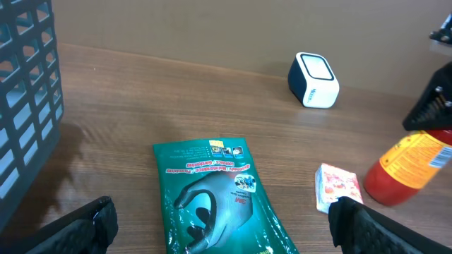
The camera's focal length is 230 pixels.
### tcp to the grey plastic basket located at (x=32, y=108) along the approach axis, how far
In mm, please. A rough figure will do.
128 millimetres

### i need the depth for the printed label located at (x=417, y=158)
In mm, please. A rough figure will do.
286 millimetres

### Would lining up on the printed label located at (x=417, y=158) mean heading right? Reply YES or NO.
YES

### Would the gripper have to move left or right to meet the grey plastic basket located at (x=32, y=108)?
left

### Starting from the current fingertip position, how should the arm move in the gripper frame to reach the green glove package located at (x=220, y=219) (mm)? A rough figure will do.
7 millimetres to the left; 124 millimetres down; 105 millimetres forward

